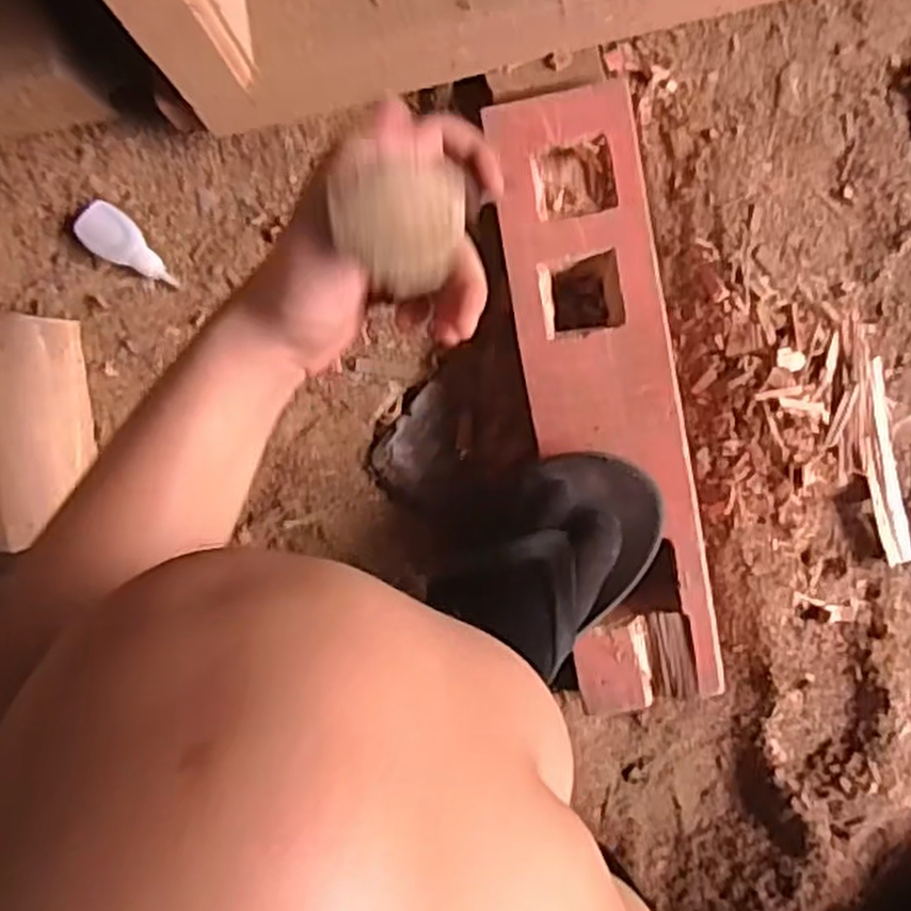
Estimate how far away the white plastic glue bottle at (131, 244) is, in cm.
61.6
